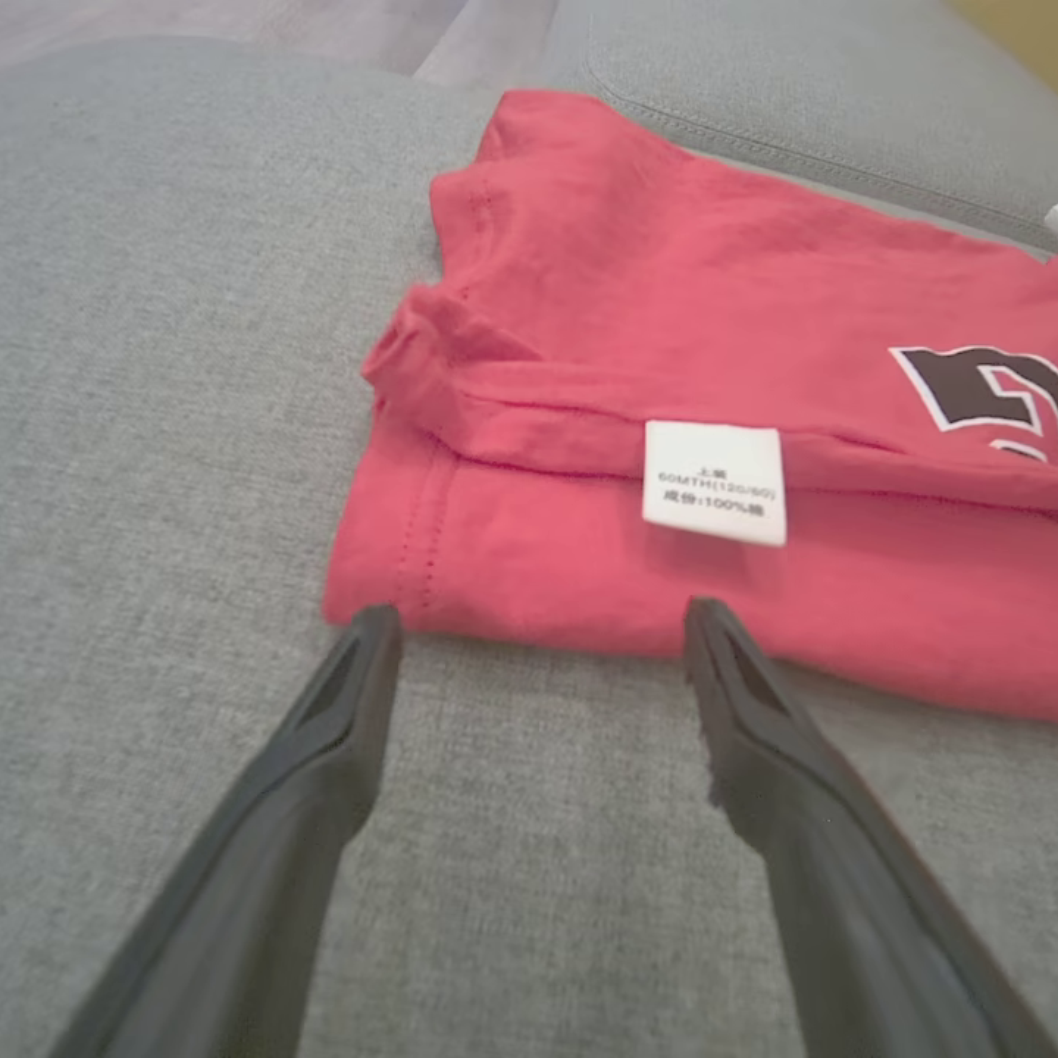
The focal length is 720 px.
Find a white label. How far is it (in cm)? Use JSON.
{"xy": [711, 465], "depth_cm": 13.6}
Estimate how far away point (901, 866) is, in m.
0.064
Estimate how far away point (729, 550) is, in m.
0.139
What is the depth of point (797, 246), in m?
0.241
